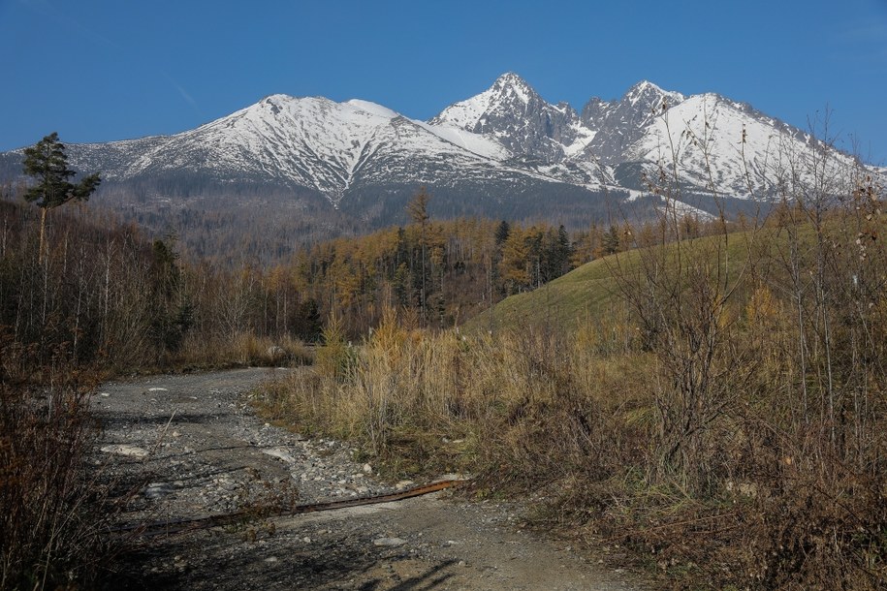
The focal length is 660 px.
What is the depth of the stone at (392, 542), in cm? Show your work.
Edge pixels: (373, 541), (406, 541)
Real size ~ 22.9 cm
Size in pixels = 406 - 373 = 33 px
Depth = focal length * real size / size in pixels = 660 * 22.9 / 33 = 458.0 cm
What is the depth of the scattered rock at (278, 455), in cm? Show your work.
Edge pixels: (262, 449), (294, 461)
Real size ~ 39.5 cm
Size in pixels = sqrt((294 - 262)**2 + (461 - 449)**2) = 34 px
Depth = focal length * real size / size in pixels = 660 * 39.5 / 34 = 766.8 cm
